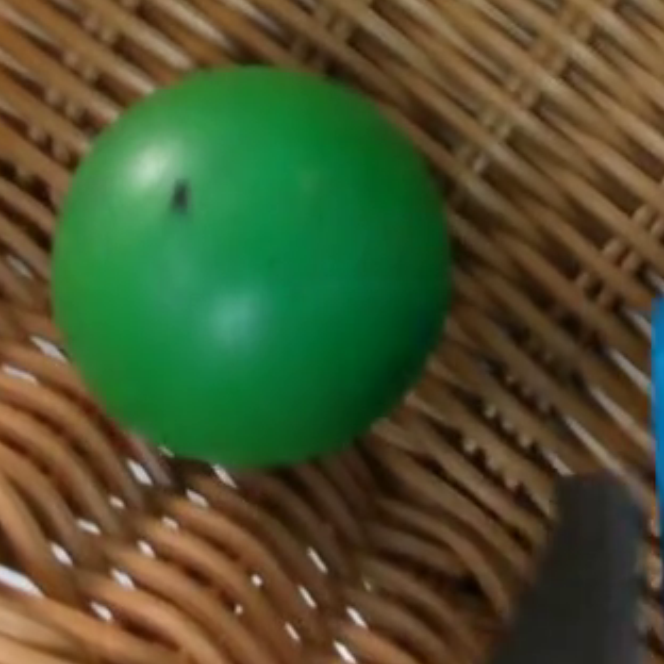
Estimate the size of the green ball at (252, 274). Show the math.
Real size ≈ 4.4 cm
Opposite edges: (252, 67), (252, 465)
Size in pixels = 465 − 67 = 398 px
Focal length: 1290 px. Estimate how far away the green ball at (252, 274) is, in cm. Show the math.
Distance from the camera = focal length × real size / size in pixels = 1290 × 4.4 / 398 = 14.3 cm
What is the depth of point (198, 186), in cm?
13.6
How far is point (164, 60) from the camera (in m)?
0.17
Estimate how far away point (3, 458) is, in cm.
14.2
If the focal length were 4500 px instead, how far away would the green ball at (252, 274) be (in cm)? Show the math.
Distance from the camera = focal length × real size / size in pixels = 4500 × 4.4 / 398 = 49.7 cm
